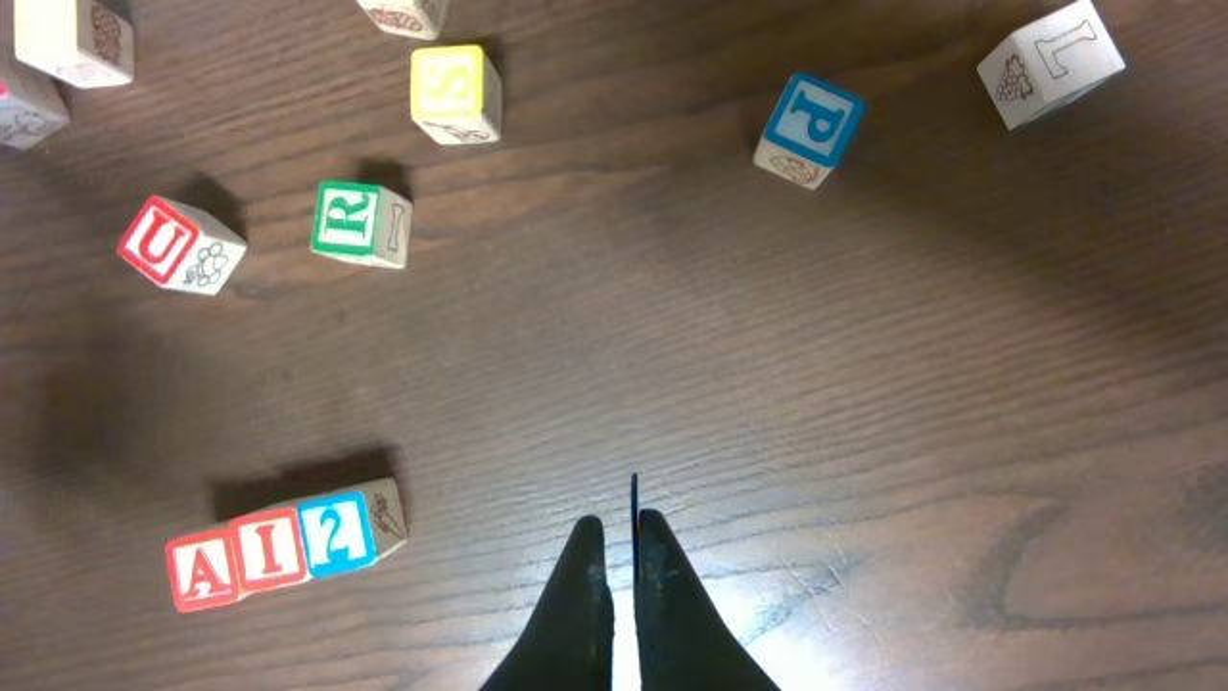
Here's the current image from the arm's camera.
Suppose a haze effect is added that grows stronger toward the bottom of the picture; which of the yellow cube @ (x=453, y=77) or the green cube @ (x=359, y=233) looks hazier? Answer in JSON.
Answer:
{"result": "the green cube"}
Between saying the green cube @ (x=359, y=233) is on the photo's right and saying it is on the photo's left, which is the mistake, the second or the first? Answer in JSON.
Answer:
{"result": "the first"}
